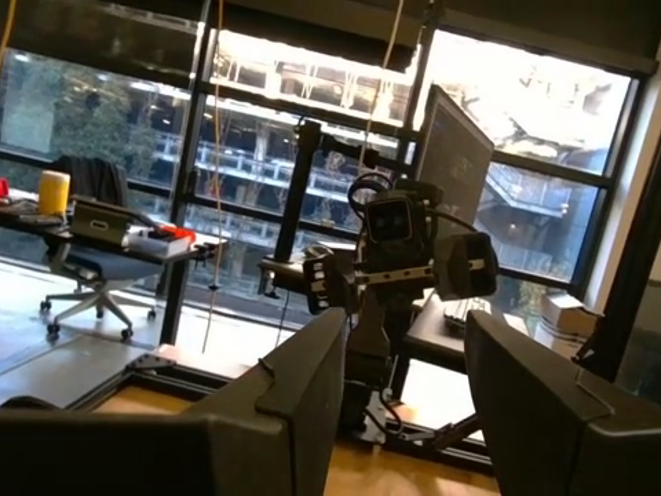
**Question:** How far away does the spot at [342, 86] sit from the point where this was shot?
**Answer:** Its depth is about 345.1 centimetres.

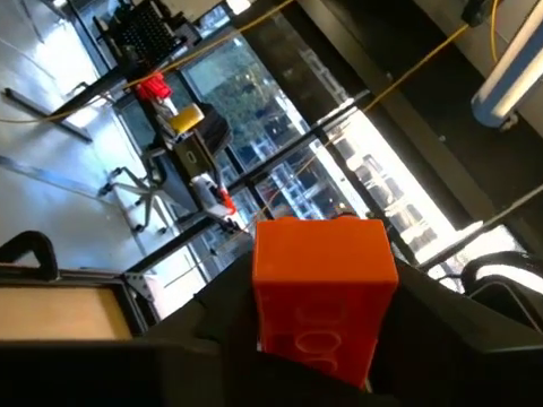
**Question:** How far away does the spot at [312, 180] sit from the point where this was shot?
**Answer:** Its depth is about 356.6 centimetres.

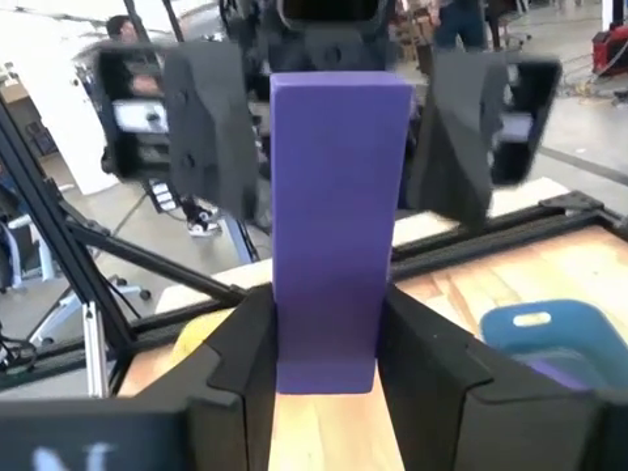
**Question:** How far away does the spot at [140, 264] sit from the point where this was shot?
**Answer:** Its depth is about 58.3 centimetres.

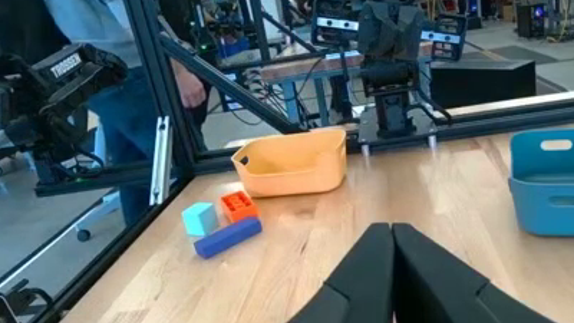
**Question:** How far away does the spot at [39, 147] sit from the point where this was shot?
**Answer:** Its depth is about 84.0 centimetres.

